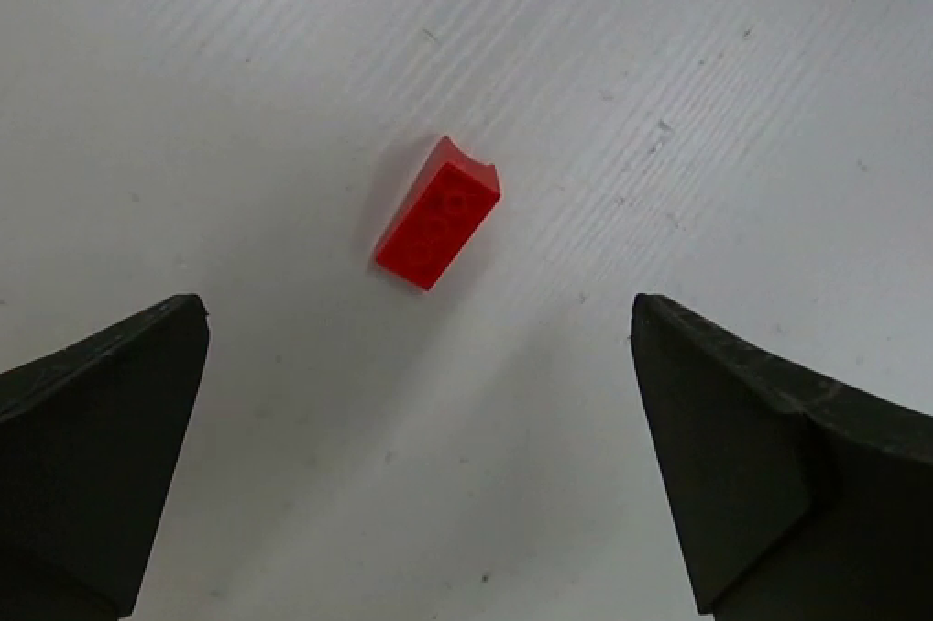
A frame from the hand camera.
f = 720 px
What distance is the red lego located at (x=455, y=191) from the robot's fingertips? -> 3.3 centimetres
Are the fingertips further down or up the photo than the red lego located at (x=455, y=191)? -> down
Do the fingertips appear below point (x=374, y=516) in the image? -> no
